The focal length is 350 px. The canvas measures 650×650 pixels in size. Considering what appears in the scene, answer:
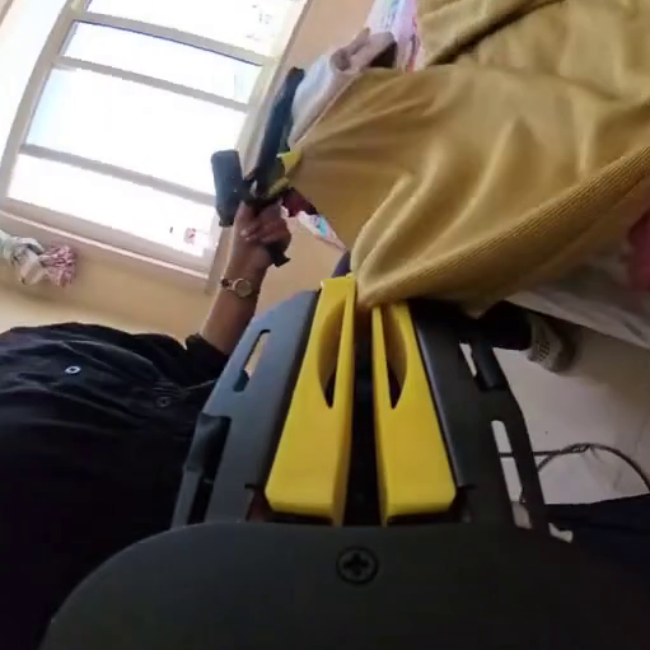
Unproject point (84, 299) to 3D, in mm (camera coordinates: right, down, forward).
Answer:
(-1229, -104, 1592)

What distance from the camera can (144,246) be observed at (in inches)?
65.73

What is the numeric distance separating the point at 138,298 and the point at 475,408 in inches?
73.56

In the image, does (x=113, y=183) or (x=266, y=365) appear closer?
(x=266, y=365)

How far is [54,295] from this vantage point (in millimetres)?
1542

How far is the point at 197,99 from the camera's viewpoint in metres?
1.54

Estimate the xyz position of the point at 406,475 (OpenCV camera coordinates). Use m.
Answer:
(0.015, 0.029, 0.065)

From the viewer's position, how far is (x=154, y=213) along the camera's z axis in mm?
1674

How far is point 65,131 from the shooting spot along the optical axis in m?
1.46

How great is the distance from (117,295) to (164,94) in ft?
3.49

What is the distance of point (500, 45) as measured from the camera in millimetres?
259

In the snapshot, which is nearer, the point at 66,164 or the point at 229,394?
the point at 229,394

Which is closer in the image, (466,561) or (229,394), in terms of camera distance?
(466,561)

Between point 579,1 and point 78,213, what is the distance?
2.11 meters

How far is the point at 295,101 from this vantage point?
28.29 inches

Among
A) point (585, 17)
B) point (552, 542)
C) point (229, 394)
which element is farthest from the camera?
point (585, 17)

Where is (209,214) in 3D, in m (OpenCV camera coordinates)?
(-0.609, -0.561, 1.737)

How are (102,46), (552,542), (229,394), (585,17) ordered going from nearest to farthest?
(552,542) → (229,394) → (585,17) → (102,46)

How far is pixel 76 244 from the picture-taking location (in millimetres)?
1518

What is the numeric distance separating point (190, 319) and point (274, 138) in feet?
3.96

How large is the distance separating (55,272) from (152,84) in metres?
1.07

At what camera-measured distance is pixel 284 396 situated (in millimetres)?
81

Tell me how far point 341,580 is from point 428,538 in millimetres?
15
